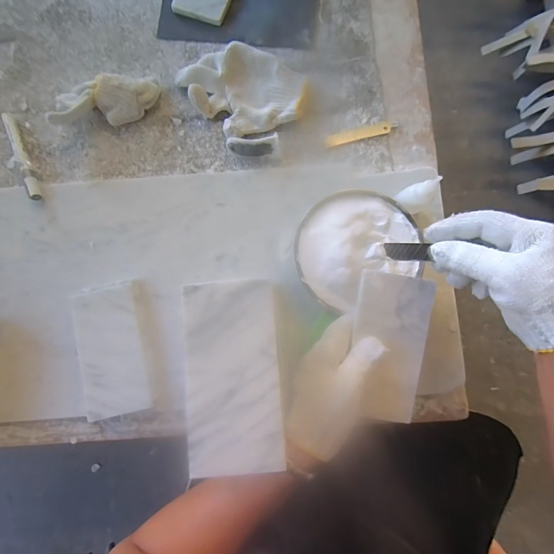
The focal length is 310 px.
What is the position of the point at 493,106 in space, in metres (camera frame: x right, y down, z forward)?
(0.877, -0.689, 1.274)

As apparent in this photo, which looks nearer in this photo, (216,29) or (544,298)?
(544,298)

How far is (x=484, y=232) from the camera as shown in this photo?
266 millimetres

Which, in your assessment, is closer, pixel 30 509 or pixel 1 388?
pixel 1 388

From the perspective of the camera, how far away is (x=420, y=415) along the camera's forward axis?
15.42 inches

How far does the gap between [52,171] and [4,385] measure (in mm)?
285

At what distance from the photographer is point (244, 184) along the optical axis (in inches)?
16.63

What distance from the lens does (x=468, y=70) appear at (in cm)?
126.6

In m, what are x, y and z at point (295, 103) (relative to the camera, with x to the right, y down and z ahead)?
(0.026, -0.240, 0.435)

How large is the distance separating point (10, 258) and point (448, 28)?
164.9 centimetres

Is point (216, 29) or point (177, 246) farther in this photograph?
point (216, 29)

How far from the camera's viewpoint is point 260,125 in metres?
0.43

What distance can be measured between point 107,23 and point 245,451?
602 mm

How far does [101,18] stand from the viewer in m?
0.47

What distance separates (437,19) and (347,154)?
132.4 centimetres

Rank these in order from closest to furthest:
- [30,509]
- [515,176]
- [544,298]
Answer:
[544,298] < [30,509] < [515,176]

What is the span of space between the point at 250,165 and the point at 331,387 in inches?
12.12

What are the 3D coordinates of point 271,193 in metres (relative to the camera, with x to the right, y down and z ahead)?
(-0.008, -0.112, 0.421)

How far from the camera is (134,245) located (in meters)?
0.41

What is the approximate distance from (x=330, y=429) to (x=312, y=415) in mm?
20

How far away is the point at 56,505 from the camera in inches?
41.36

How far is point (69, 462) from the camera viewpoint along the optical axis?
1064mm

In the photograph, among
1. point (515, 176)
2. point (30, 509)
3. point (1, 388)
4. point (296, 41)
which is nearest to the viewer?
point (1, 388)
